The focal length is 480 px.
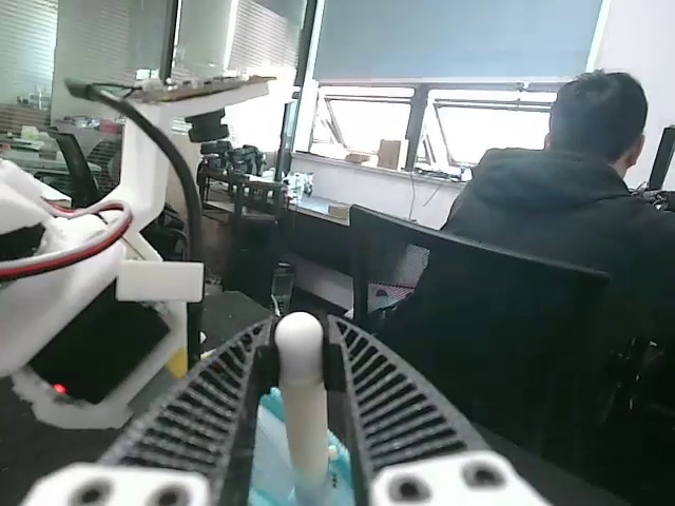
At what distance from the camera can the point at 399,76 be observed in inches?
103.19

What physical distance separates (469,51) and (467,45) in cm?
2.8

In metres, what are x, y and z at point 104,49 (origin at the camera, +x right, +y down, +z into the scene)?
(-1.177, -1.044, 2.499)

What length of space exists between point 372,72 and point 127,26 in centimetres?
134.3

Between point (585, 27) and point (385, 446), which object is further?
point (585, 27)

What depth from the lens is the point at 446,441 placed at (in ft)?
0.275

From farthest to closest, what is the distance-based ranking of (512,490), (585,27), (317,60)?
(317,60) → (585,27) → (512,490)

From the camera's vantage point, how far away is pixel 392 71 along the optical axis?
2.646m

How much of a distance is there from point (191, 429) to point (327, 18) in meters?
3.216

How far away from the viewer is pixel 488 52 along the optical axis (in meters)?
2.262

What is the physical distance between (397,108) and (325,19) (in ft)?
2.657

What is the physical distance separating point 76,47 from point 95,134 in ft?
1.401

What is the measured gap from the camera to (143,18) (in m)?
2.583

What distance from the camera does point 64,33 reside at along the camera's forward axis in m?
2.370

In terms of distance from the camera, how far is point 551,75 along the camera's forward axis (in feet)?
6.817

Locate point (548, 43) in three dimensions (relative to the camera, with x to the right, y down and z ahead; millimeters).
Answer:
(940, -889, 2074)

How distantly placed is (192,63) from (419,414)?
3.023 metres

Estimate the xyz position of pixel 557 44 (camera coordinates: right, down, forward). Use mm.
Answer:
(965, -875, 2051)

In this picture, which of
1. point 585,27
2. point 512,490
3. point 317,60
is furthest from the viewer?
point 317,60

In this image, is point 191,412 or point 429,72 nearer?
point 191,412

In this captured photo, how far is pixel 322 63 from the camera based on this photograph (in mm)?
2996

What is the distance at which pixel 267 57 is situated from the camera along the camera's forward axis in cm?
306.4

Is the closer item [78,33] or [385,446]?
[385,446]
